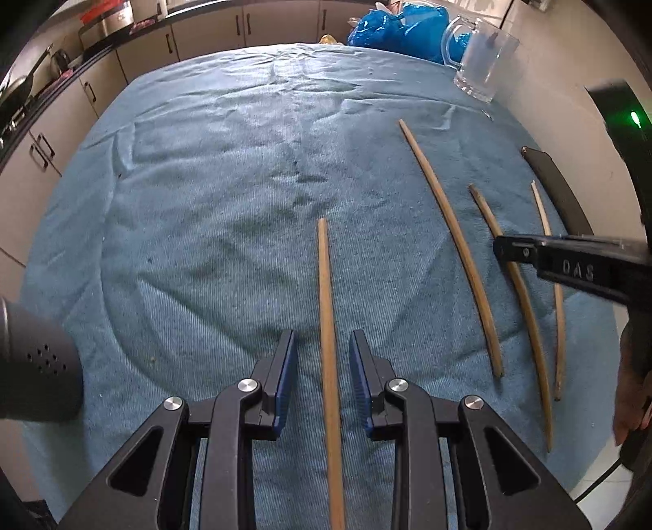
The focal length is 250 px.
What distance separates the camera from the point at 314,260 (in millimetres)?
146

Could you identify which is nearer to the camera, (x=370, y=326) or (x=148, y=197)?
(x=370, y=326)

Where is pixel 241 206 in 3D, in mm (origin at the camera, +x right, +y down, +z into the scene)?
(-55, -44, 156)

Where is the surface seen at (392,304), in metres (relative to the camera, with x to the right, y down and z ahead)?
(0.040, 0.018, 0.140)

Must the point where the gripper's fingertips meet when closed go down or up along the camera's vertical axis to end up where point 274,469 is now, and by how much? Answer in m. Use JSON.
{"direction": "down", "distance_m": 0.066}

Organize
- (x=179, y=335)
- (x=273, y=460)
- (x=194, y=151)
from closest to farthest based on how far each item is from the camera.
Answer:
1. (x=273, y=460)
2. (x=179, y=335)
3. (x=194, y=151)

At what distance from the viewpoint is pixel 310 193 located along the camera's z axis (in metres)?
0.165

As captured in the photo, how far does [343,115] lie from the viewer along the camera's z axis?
20.8cm

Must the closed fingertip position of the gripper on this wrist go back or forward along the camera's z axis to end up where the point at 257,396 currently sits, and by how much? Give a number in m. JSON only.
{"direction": "back", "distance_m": 0.057}

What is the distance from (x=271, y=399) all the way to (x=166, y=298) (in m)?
0.098

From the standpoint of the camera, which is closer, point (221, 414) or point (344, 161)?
point (221, 414)

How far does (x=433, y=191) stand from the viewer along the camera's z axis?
6.95 inches

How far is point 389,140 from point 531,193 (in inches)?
7.12

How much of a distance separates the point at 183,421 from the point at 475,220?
22.0 centimetres

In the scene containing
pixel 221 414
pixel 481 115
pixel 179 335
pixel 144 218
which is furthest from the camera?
pixel 481 115

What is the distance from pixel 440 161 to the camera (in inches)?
7.71

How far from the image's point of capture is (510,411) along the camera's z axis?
0.114 m

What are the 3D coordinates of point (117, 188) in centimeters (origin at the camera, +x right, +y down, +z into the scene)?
(-18.4, -7.5, 15.7)

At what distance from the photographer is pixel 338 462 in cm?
10.0

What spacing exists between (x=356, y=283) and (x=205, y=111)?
0.236m

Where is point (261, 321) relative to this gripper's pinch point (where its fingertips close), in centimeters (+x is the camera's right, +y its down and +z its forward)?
(-3.3, -0.9, -0.1)

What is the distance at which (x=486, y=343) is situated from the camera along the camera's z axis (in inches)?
5.27

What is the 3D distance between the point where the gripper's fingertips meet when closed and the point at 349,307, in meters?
0.022

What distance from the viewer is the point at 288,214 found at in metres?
0.157

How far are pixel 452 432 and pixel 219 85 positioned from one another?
14.73 inches

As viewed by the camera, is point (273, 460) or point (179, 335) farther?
point (179, 335)

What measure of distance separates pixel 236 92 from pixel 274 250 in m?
0.219
